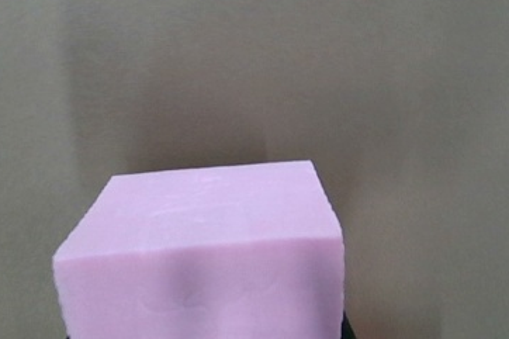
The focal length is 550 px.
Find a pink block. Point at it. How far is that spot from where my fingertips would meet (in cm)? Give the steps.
Where the fingertips would meet: at (217, 314), depth ≈ 16.4 cm
Pink block: at (198, 276), depth ≈ 11.2 cm
Ahead = object depth - fingertip depth = 11.2 - 16.4 = -5.2 cm
Right of the fingertips ≈ 0.0 cm
Down from the fingertips ≈ -2.7 cm
Distance = sqrt(ahead^2 + right^2 + down^2) = sqrt((-5.2)^2 + 0.0^2 + (-2.7)^2) = 5.9 cm
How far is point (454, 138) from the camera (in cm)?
18.2
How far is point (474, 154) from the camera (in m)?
0.183
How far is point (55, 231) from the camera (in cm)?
18.3
